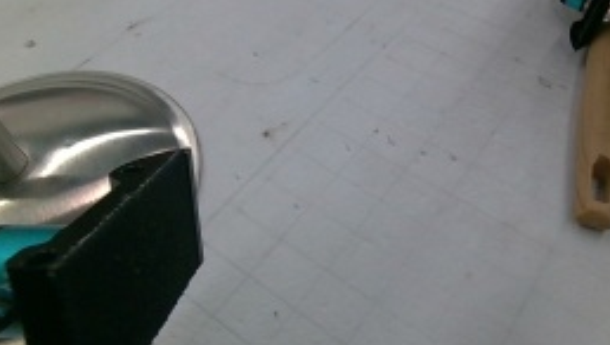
Where along the depth axis is the point at column 573, row 282, counting from the camera in cm? Reply in plain English.
The camera's distance to the point at column 573, row 282 comes out to 19.3 centimetres.
Which object, the point at column 516, row 317 or the point at column 485, row 168, has more distance to the camera? Reply in plain English.
When the point at column 516, row 317 and the point at column 485, row 168 are compared by camera distance, the farther is the point at column 485, row 168.
How far from the camera would you say the point at column 65, row 121 is in cm? Reply in plain English.
The camera is separated from the point at column 65, row 121 by 26.0 centimetres.
Does the camera see the point at column 570, row 235 from a shorter distance than the point at column 152, row 29? Reply YES or NO.
YES
I want to know how far the point at column 582, row 220 is from the camera. Use cm. Reply in plain English.
Measured from the camera, the point at column 582, row 220 is 20.2 centimetres away.
